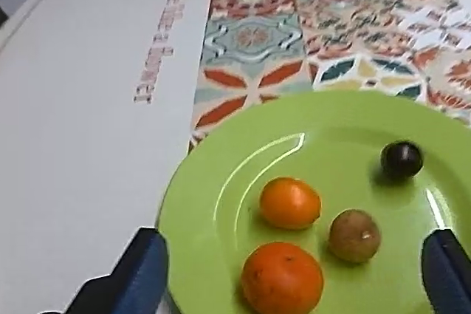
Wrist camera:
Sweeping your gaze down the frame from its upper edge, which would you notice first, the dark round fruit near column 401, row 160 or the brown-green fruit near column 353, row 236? the dark round fruit
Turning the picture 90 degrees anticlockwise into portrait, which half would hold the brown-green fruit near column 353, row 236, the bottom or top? top
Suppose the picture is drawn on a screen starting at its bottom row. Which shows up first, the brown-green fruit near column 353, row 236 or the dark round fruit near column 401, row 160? the brown-green fruit
